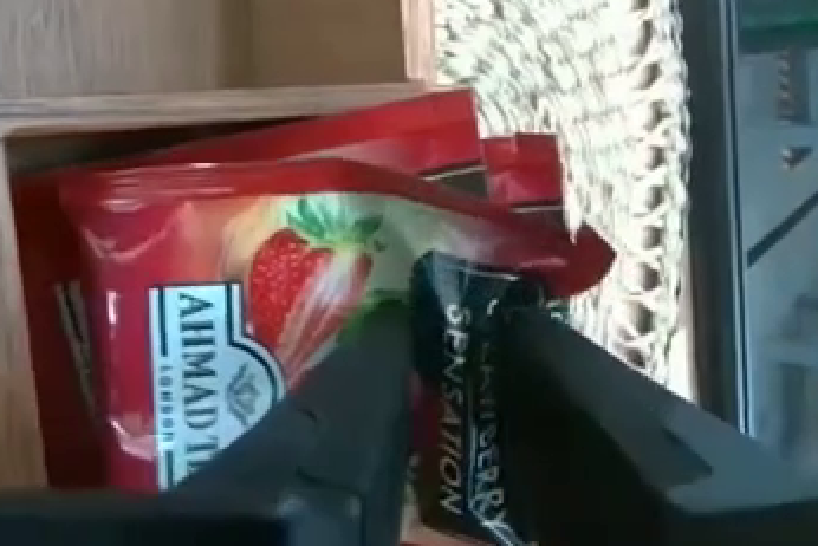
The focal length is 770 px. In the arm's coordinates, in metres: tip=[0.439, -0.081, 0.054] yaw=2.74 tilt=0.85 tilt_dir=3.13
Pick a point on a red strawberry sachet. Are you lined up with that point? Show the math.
Red strawberry sachet: at (247, 258)
Going straight down, the gripper lands at: (199, 272)
Error right in the picture ≈ -0.030 m, ignoring height (the point only appears right of the landing spot because of the viewpoint)
Error up in the picture ≈ 0.011 m
Picture right, in the arm's axes = (cos(yaw), sin(yaw)) = (cos(2.74), sin(2.74)) = (-0.920, 0.391)
Picture up, in the arm's axes = (-sin(yaw), cos(yaw)) = (-0.391, -0.920)
Move = error right · picture right + error up · picture up = -0.030 · (-0.920, 0.391) + 0.011 · (-0.391, -0.920) = (0.023, -0.022) m
Goal = tip + move = (0.439, -0.081) + (0.023, -0.022) = (0.462, -0.103) m
Length of the move = √(0.023² + (-0.022)²) = 0.032 m
Lined up (within 0.02 m)? 0.032 ≥ 0.02, so no
